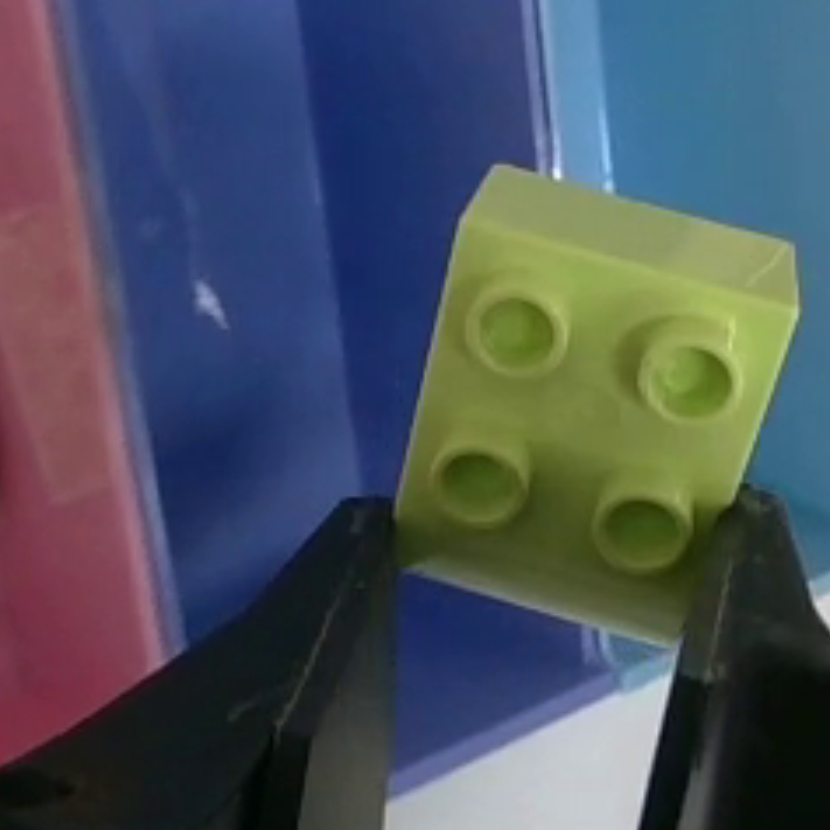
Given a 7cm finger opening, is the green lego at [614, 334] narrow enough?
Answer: Yep
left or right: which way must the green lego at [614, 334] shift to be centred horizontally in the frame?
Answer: Left
